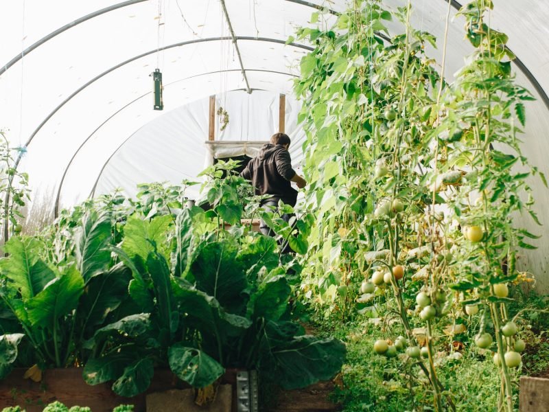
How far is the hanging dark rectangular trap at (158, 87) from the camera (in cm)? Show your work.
Opposite edges: (157, 68), (158, 110)
Real span ≈ 34.2 cm
Apparent span = √((158 - 157)² + (110 - 68)²) = 42 px
Focal length ≈ 560 px
Distance = focal length × real span / apparent span = 560 × 34.2 / 42 = 456.0 cm
